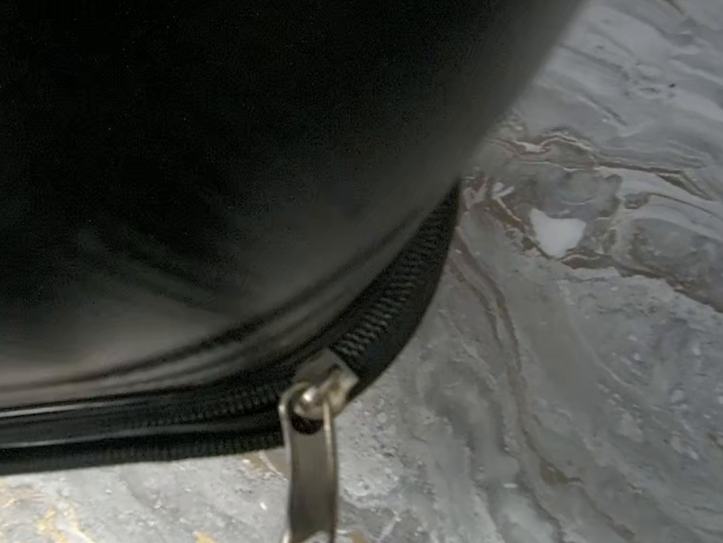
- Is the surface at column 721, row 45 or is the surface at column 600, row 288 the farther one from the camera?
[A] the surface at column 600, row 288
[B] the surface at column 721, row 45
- [B] the surface at column 721, row 45
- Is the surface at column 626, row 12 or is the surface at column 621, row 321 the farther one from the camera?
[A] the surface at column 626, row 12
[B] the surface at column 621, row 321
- [A] the surface at column 626, row 12
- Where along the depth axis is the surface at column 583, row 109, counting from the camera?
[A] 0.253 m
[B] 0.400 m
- [A] 0.253 m
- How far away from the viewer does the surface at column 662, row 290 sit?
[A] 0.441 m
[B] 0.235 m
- [B] 0.235 m
